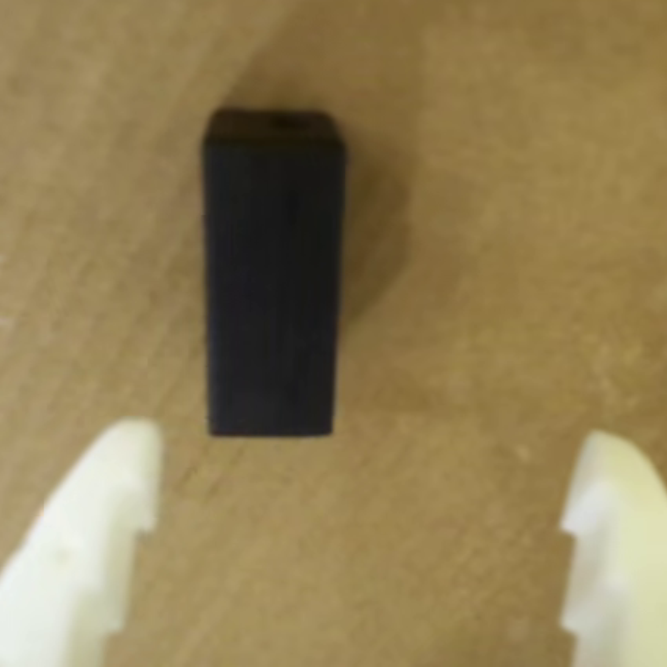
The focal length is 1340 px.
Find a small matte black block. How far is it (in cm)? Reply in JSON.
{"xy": [275, 270], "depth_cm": 17.0}
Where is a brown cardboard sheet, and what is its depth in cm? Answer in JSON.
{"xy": [595, 149], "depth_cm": 19.3}
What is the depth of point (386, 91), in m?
0.186
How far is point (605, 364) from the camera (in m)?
0.206
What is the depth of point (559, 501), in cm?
21.4
